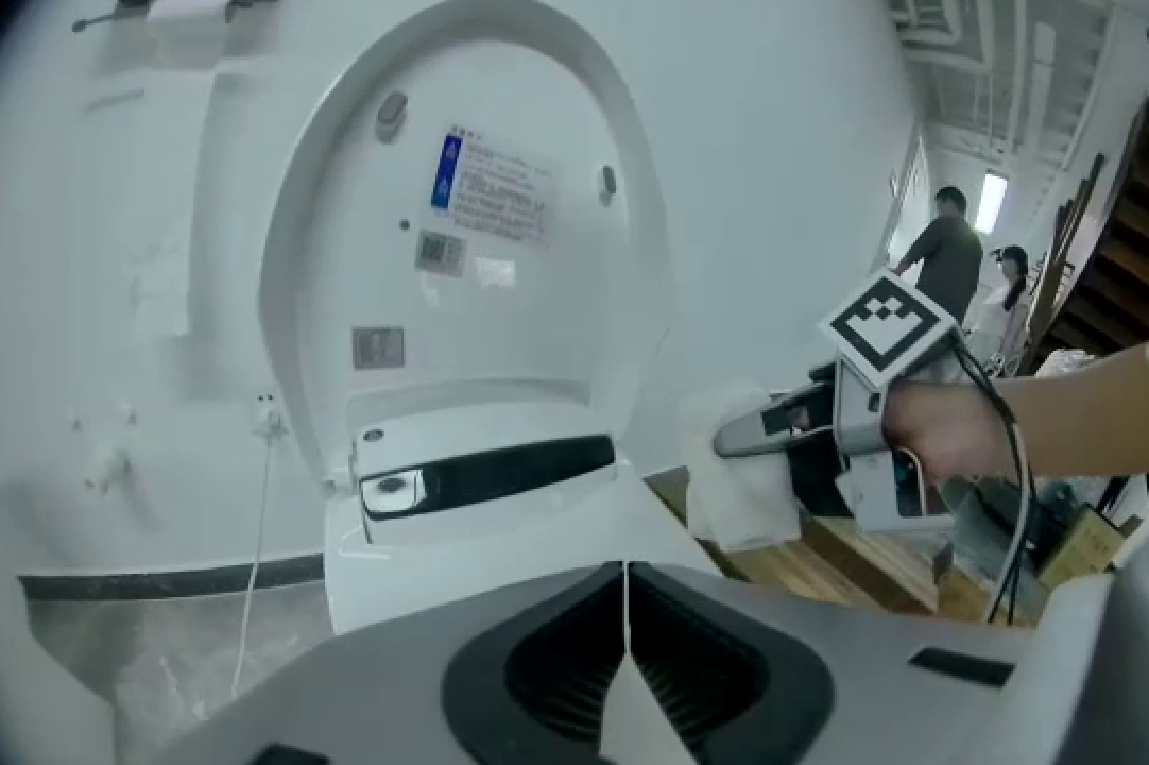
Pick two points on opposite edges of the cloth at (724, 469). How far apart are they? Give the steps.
Physical size ≈ 8.0 cm
Edge pixels: (691, 476), (784, 457)
Size in pixels = √((784 − 691)² + (476 − 457)²) = 95 px
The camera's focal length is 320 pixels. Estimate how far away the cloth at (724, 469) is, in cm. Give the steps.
Depth = focal length × physical size / size in pixels = 320 × 8.0 / 95 = 26.9 cm
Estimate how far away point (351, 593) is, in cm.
20.0
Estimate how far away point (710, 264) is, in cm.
79.9
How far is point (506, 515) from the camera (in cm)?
31.5
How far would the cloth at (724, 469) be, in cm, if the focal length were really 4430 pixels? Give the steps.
Depth = focal length × physical size / size in pixels = 4430 × 8.0 / 95 = 373.1 cm
